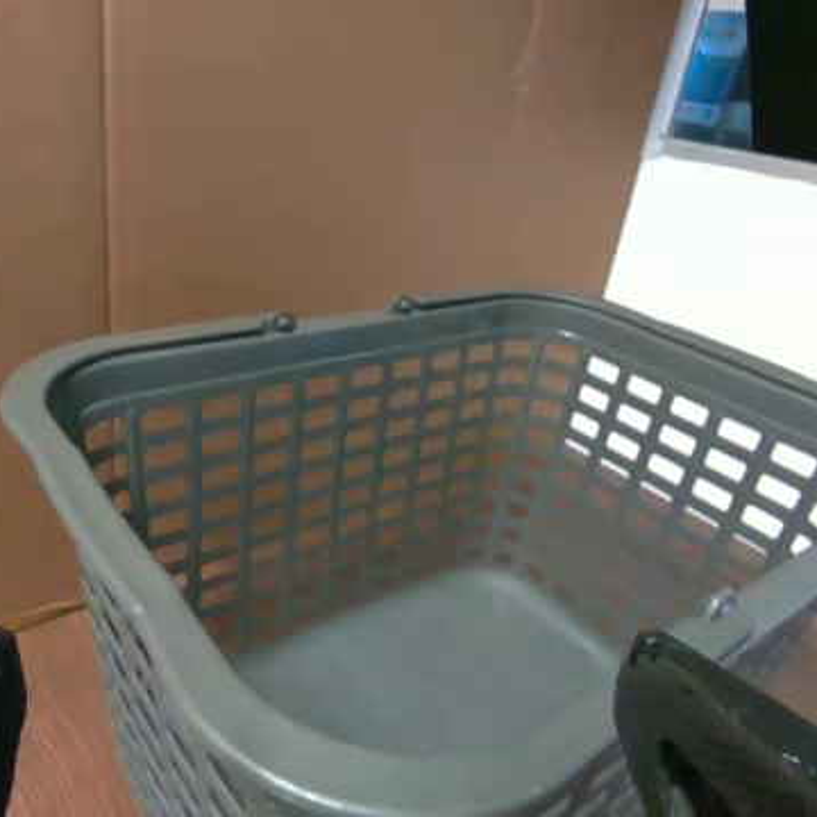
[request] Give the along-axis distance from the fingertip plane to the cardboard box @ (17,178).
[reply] 373 mm
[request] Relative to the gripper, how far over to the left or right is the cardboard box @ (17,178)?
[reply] 175 mm left
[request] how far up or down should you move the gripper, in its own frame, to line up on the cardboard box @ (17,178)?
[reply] 5 mm up
